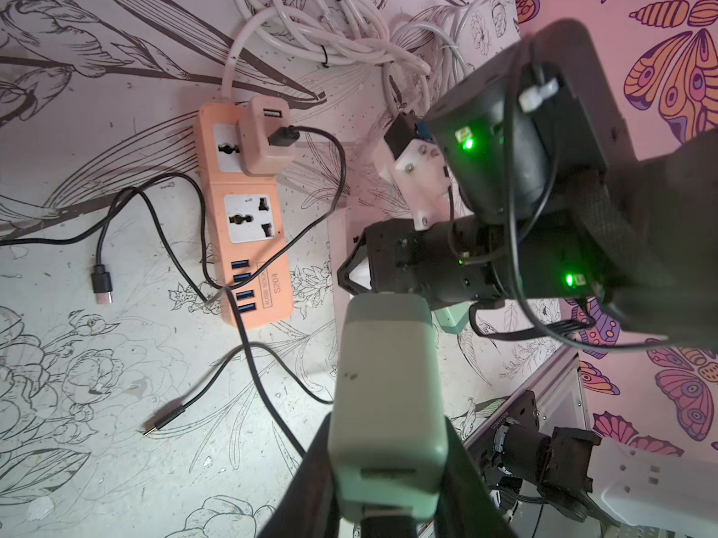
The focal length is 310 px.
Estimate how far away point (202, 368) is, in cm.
24.0
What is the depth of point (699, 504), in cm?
26.7
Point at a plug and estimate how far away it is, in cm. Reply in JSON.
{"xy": [101, 282], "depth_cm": 20.5}
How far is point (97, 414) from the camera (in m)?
0.202
